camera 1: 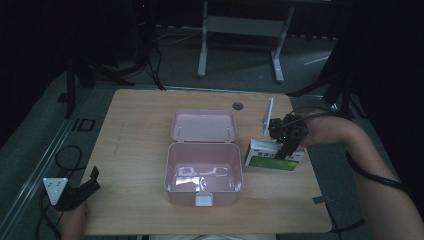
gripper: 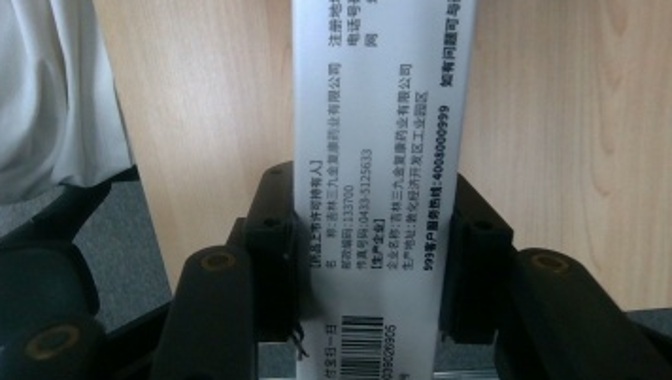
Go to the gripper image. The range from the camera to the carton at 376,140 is 7.6 centimeters.
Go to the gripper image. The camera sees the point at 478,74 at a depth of 28.6 centimeters.
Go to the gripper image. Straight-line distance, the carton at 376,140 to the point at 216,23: 23.7 centimeters.
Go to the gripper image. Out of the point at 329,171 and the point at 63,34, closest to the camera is the point at 329,171.
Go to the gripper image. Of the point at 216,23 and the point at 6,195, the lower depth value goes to the point at 216,23.
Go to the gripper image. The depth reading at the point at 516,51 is 28.1 centimeters.
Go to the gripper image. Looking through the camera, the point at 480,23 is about 27.4 centimeters away.
